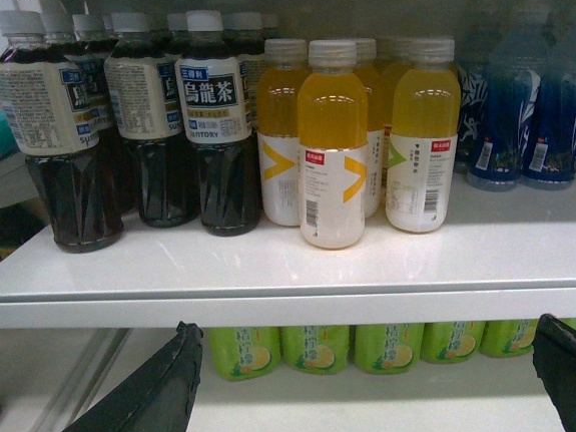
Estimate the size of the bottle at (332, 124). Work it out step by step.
Physical size ≈ 18.0 cm
Edges: (332, 40), (332, 248)
Apparent size = 248 - 40 = 208 px
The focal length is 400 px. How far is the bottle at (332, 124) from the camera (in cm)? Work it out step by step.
Depth = focal length * physical size / apparent size = 400 * 18.0 / 208 = 34.6 cm
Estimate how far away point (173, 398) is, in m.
0.082
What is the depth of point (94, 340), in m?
0.652
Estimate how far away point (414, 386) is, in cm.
57.9
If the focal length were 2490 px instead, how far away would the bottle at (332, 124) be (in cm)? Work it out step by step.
Depth = focal length * physical size / apparent size = 2490 * 18.0 / 208 = 215.5 cm
